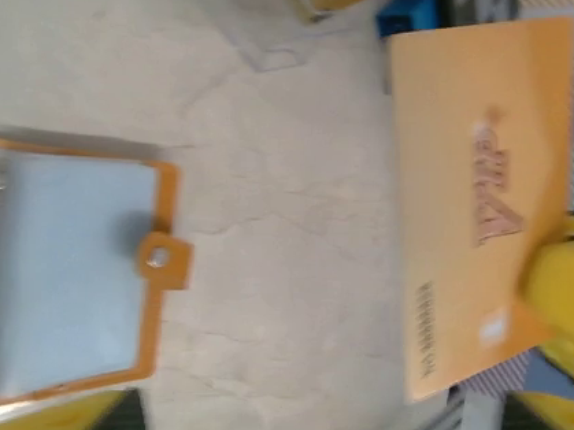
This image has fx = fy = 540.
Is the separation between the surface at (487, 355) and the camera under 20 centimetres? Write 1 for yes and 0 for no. 1
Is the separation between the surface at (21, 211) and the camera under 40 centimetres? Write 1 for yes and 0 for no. 1
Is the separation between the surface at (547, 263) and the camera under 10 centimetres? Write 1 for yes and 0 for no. 0
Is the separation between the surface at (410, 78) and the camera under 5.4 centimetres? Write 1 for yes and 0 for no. 0
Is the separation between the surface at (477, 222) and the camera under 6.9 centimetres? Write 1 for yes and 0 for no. 0
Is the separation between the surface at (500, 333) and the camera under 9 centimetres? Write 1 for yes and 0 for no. 0
